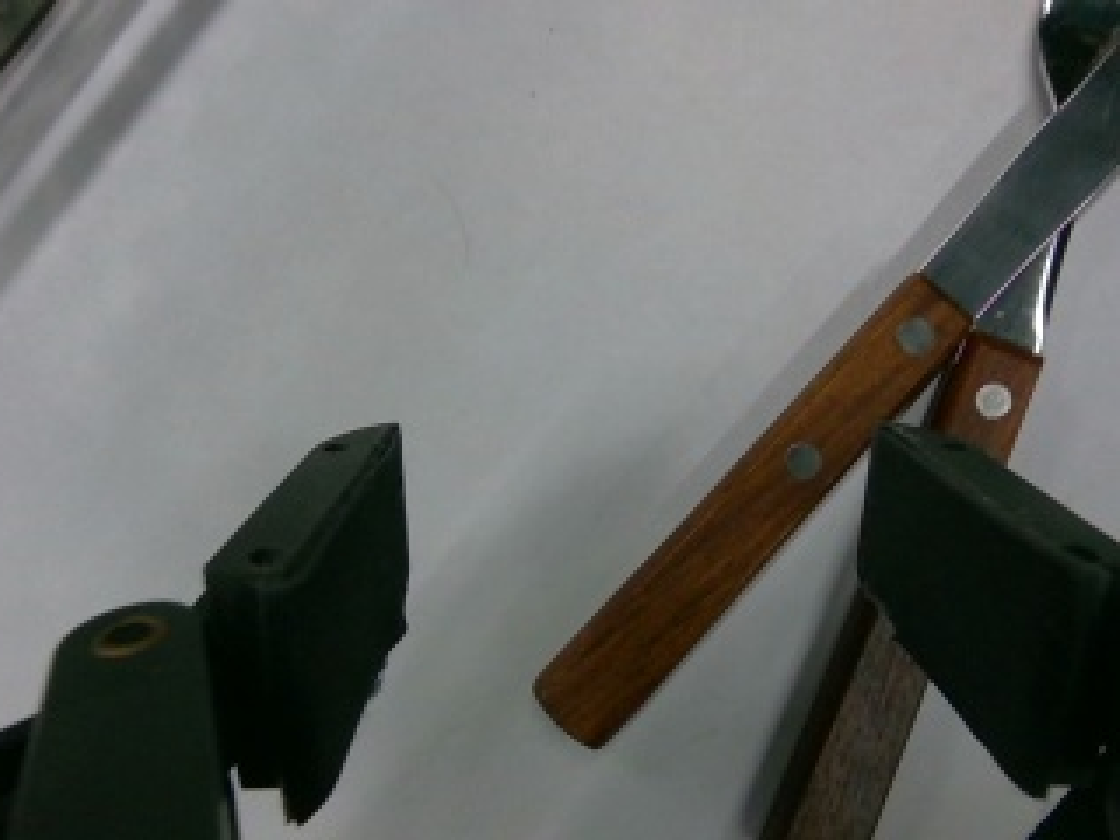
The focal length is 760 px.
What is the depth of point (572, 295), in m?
0.139
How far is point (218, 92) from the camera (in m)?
0.145
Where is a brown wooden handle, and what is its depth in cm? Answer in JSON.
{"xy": [642, 635], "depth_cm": 13.2}
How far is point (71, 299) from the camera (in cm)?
14.6
